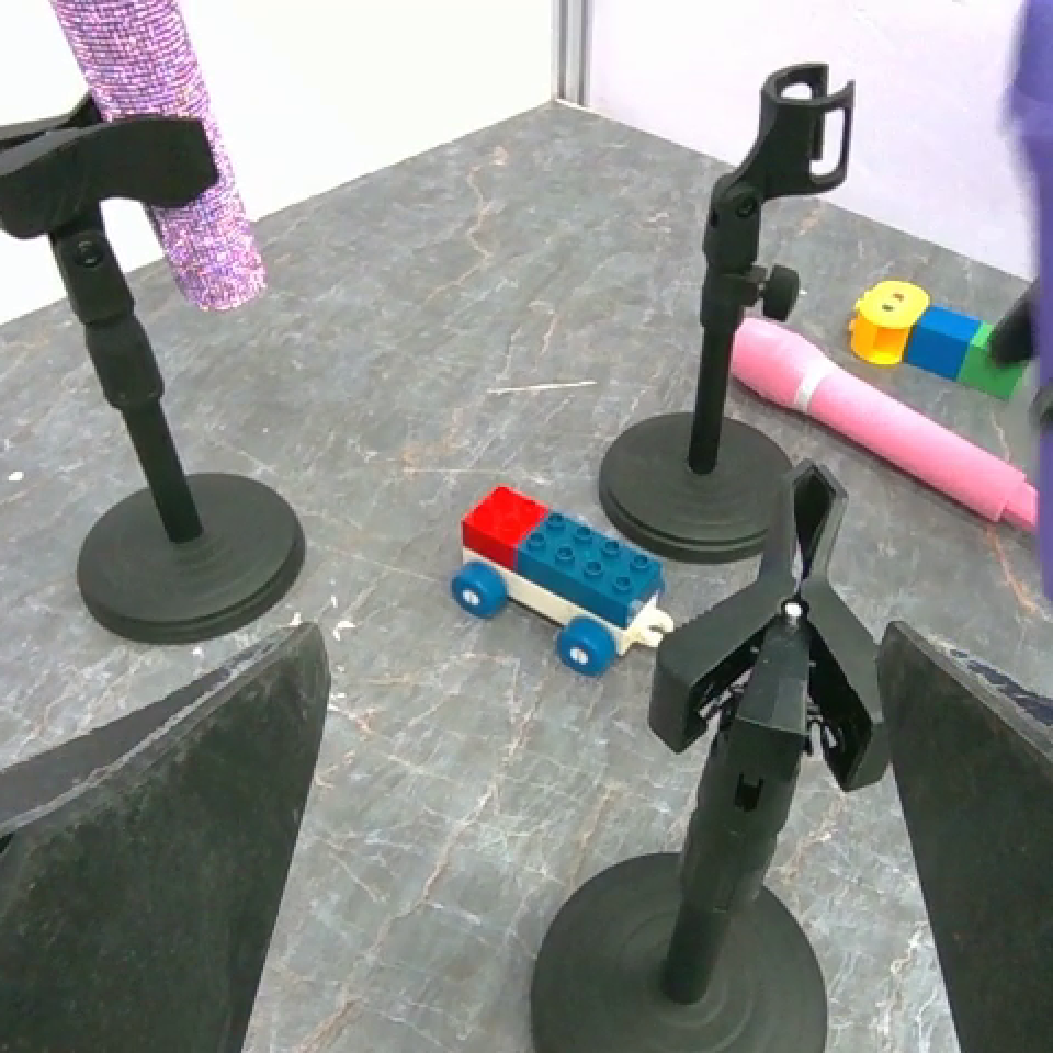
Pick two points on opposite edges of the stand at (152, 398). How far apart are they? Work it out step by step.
Real span: about 23.3 cm
Endpoints: (73, 113), (219, 635)
Span in pixels = sqrt((219 - 73)^2 + (635 - 113)^2) = 542 px
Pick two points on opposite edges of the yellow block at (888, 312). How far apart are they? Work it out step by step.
Real span: about 6.3 cm
Endpoints: (864, 360), (904, 282)
Span in pixels = sqrt((904 - 864)^2 + (360 - 282)^2) = 88 px
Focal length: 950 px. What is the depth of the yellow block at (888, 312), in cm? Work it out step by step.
Depth = focal length * real span / span in pixels = 950 * 6.3 / 88 = 68.0 cm
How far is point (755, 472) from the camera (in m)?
0.544
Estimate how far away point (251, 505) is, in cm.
50.2
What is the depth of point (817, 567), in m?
0.207
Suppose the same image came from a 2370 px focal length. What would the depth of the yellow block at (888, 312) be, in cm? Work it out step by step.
Depth = focal length * real span / span in pixels = 2370 * 6.3 / 88 = 169.7 cm
